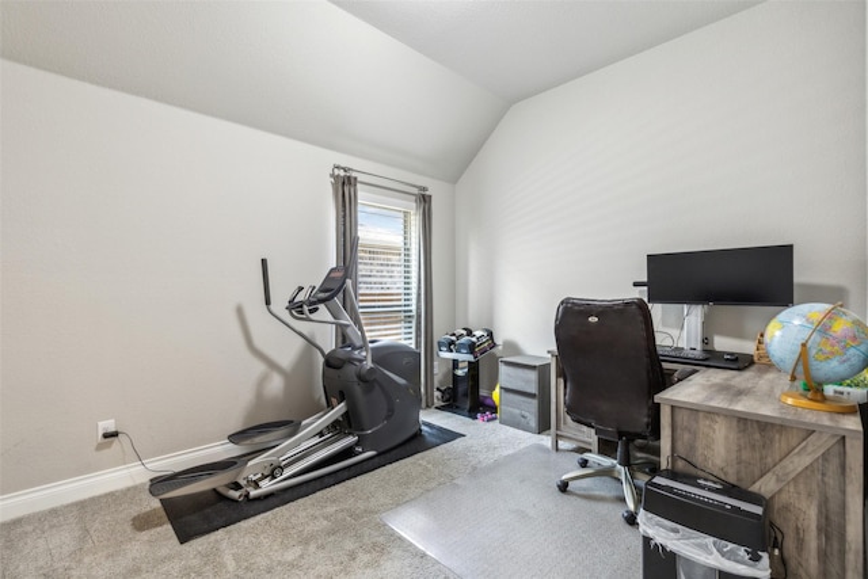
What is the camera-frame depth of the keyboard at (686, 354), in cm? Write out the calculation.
Edges: (657, 350), (709, 356)
Physical size across the line of sight ≈ 32.5 cm
Size in pixels = √((709 - 657)² + (356 - 350)²) = 52 px
Focal length ≈ 400 px
Depth = focal length · physical size / size in pixels = 400 · 32.5 / 52 = 250.0 cm
